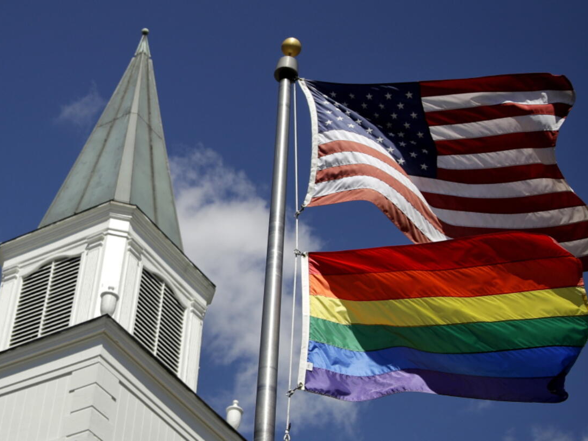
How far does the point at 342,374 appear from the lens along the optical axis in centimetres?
1403

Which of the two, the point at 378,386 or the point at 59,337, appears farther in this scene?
the point at 59,337

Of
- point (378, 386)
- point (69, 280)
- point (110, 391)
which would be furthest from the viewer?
point (69, 280)

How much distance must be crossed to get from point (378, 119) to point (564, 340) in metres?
4.78

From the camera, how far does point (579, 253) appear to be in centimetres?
1740

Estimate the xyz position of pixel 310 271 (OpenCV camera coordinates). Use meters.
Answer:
(0.23, 0.73, 14.46)

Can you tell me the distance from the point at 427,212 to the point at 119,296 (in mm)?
6564

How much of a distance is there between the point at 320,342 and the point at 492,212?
16.0 feet

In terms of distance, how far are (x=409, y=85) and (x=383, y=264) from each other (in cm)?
369

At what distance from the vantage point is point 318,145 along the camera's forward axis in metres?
15.5

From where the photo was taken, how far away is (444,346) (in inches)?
603

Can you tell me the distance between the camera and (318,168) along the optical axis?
15.2 metres

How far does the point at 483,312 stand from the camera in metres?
15.7

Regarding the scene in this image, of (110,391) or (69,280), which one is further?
(69,280)

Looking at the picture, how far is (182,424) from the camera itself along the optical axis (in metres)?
18.7

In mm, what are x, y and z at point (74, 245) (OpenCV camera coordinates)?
(-4622, 534, 21064)

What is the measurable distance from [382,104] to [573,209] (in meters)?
3.83

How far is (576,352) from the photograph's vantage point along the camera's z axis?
1562 cm

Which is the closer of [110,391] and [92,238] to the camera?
[110,391]

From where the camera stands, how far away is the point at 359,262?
1520 cm

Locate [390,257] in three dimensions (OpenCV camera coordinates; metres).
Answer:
(1.49, 0.58, 15.50)

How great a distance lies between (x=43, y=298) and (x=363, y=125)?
26.2 ft

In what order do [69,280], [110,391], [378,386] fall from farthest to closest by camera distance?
[69,280] → [110,391] → [378,386]
